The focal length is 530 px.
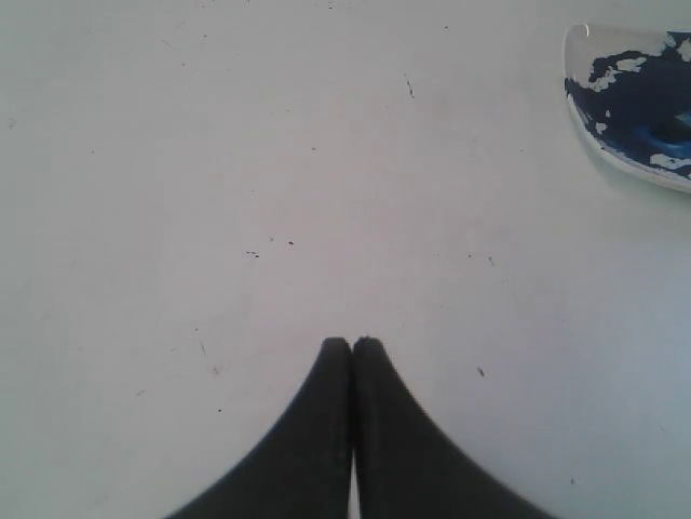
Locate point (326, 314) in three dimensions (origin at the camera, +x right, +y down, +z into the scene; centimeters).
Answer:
(-0.9, 4.3, 29.1)

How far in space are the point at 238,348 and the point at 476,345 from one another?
123mm

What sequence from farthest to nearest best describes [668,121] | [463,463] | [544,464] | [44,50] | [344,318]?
1. [44,50]
2. [668,121]
3. [344,318]
4. [544,464]
5. [463,463]

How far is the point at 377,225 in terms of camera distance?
34.1 cm

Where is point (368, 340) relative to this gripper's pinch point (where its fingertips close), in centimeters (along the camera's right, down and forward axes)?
(1.1, 2.1, 15.1)

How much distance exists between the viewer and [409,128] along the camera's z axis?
0.42 m

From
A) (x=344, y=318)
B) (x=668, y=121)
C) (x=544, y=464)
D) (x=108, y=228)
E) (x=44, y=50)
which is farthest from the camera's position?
(x=44, y=50)

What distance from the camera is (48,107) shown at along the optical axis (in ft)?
1.45

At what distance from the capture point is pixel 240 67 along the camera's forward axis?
49.2 centimetres

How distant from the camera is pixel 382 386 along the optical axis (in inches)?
3.65

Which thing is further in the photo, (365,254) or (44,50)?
(44,50)

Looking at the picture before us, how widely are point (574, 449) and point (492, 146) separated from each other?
0.764 ft

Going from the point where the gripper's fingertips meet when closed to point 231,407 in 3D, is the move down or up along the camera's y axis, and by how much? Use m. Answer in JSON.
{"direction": "down", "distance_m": 0.049}

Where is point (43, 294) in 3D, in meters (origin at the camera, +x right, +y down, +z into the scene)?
(-0.169, 0.033, 0.302)

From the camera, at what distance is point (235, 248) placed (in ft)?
1.07

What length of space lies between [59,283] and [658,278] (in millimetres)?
343

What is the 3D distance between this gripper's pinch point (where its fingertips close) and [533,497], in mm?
148

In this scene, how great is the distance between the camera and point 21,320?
0.29 m

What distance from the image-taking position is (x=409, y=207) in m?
0.35

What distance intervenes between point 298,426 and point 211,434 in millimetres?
181

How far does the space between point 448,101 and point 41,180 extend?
1.042 ft

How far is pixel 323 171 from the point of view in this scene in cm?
38.2

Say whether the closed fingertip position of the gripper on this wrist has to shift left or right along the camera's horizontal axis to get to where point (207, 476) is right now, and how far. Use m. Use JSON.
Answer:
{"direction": "left", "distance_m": 0.060}

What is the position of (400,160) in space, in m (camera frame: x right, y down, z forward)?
(0.042, -0.055, 0.391)

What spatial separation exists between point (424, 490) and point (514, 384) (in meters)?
0.21

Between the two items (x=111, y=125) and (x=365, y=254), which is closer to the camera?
(x=365, y=254)

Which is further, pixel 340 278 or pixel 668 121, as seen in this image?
pixel 668 121
